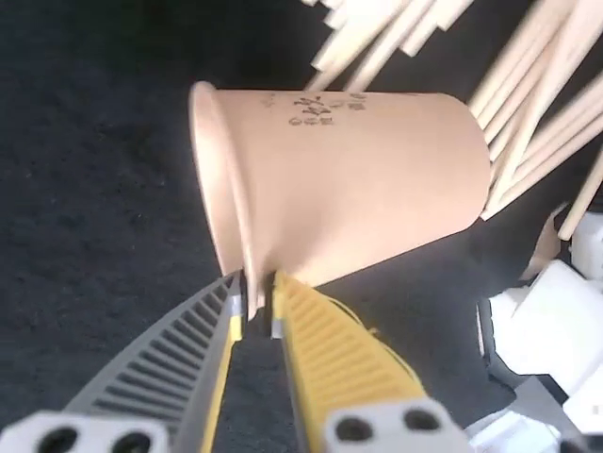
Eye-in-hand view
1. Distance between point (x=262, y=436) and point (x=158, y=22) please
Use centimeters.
Best guess: 22.4cm.
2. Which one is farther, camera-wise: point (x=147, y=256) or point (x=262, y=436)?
It's point (x=262, y=436).
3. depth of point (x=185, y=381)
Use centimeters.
About 8.7cm.
